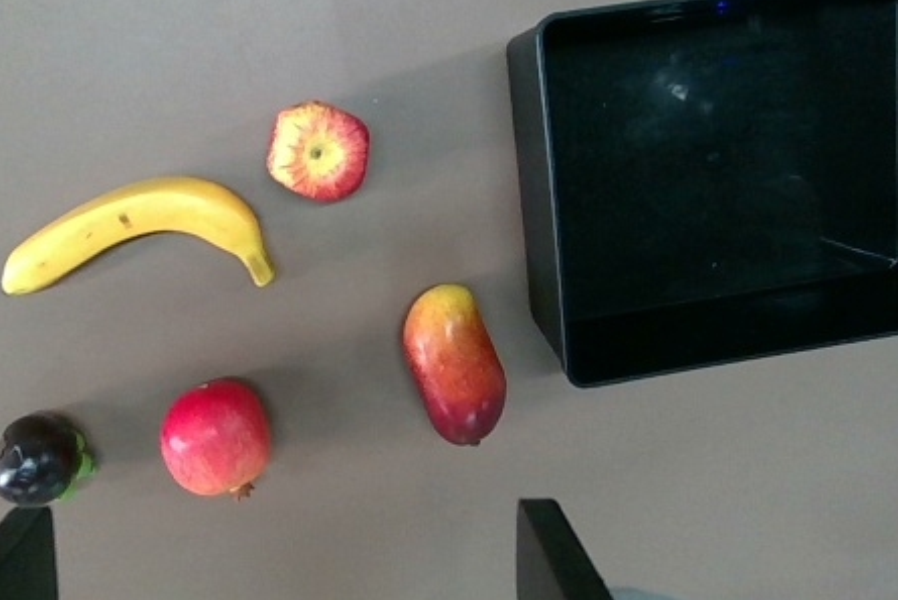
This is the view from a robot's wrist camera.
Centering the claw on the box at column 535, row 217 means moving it 5.7 inches right and 1.3 inches up.
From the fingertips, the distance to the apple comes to 14.1 inches.
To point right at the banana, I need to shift 5.2 inches left and 1.0 inches up.
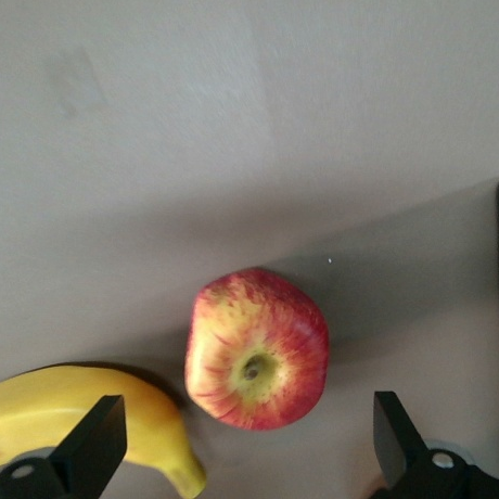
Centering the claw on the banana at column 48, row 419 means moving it 4.1 inches left and 1.1 inches down.
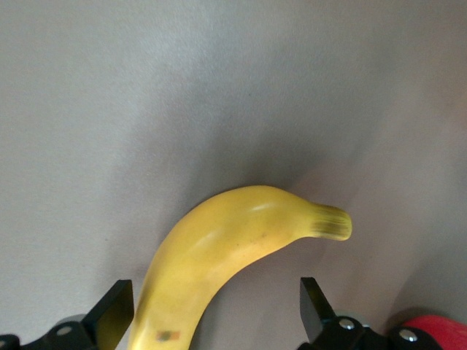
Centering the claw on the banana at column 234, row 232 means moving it 0.4 inches right and 1.5 inches up.
